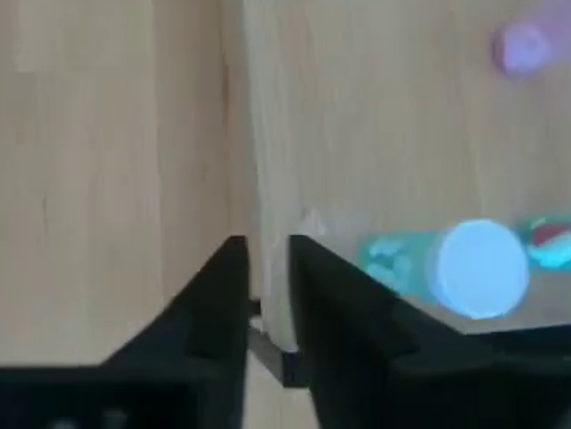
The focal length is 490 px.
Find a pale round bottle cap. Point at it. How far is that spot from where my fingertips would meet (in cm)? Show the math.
Where the fingertips would meet: at (271, 258), depth ≈ 10.9 cm
Pale round bottle cap: at (477, 276), depth ≈ 13.8 cm
Forward = object depth − fingertip depth = 13.8 − 10.9 = 2.9 cm
Right of the fingertips ≈ 6.2 cm
Down from the fingertips ≈ 1.0 cm
Total distance = √(forward² + right² + down²) = √(2.9² + 6.2² + 1.0²) = 6.9 cm
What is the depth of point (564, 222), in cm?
19.0
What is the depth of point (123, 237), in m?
0.329
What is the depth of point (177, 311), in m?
0.070
